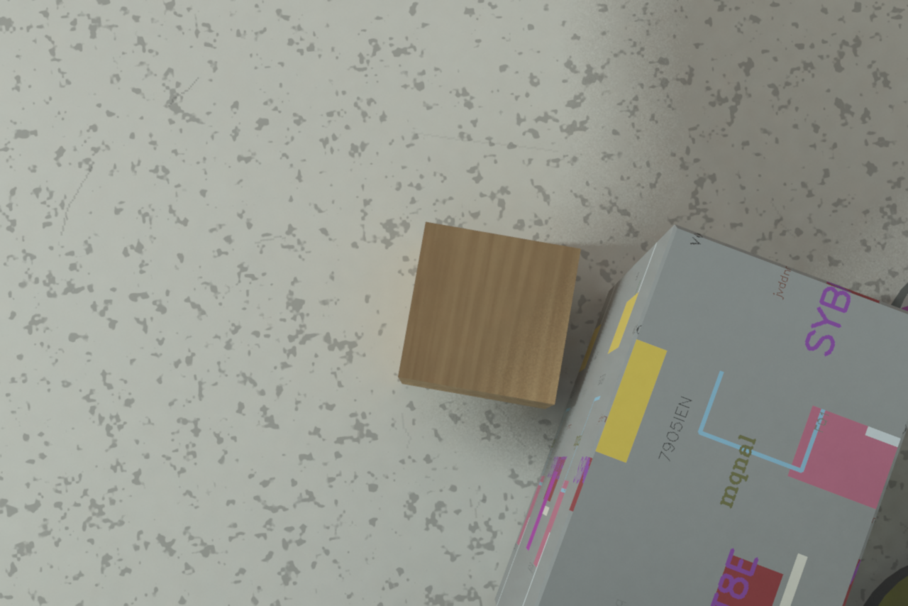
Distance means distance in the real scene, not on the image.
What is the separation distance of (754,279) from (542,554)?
0.085 metres

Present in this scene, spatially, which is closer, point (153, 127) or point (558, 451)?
point (558, 451)

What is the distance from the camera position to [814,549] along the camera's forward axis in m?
0.364

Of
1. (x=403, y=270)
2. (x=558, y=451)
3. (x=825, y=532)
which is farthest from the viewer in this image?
(x=403, y=270)

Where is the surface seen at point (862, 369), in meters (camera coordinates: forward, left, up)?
(0.368, -0.092, -0.015)

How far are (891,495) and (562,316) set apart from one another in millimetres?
129

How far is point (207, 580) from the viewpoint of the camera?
1.686ft

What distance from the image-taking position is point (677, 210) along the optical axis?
52.6cm

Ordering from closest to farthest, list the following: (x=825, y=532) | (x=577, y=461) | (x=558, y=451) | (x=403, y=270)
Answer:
(x=825, y=532) < (x=577, y=461) < (x=558, y=451) < (x=403, y=270)

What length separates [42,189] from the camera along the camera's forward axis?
525mm

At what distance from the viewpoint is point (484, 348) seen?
0.475 meters

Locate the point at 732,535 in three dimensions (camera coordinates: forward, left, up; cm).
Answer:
(36.4, -6.2, -5.2)

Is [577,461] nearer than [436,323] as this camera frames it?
Yes

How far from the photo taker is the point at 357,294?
0.523 meters

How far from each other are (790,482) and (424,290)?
14.6cm

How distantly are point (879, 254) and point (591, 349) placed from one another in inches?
4.08

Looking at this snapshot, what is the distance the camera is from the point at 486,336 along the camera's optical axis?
475mm

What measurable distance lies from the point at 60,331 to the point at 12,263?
2.7 cm

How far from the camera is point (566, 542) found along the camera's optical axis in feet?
1.193

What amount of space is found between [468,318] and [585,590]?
0.130 meters

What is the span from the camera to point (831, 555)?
36.4cm

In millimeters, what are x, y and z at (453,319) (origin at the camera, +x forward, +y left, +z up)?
(475, 0, -5)
